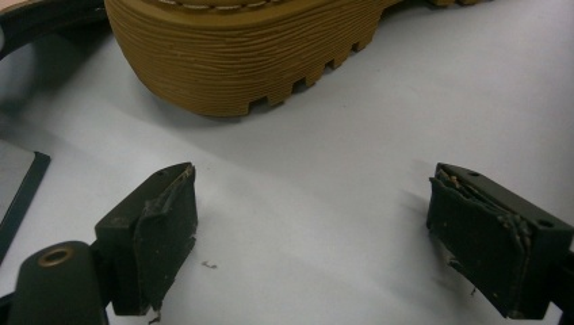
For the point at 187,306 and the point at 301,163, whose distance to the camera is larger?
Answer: The point at 301,163
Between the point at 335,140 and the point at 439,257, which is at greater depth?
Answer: The point at 335,140
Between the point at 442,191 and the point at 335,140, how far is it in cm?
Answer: Approx. 5 cm
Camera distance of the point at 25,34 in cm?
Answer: Approx. 12 cm
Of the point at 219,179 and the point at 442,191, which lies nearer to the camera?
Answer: The point at 442,191
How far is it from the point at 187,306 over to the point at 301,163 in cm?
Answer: Approx. 6 cm
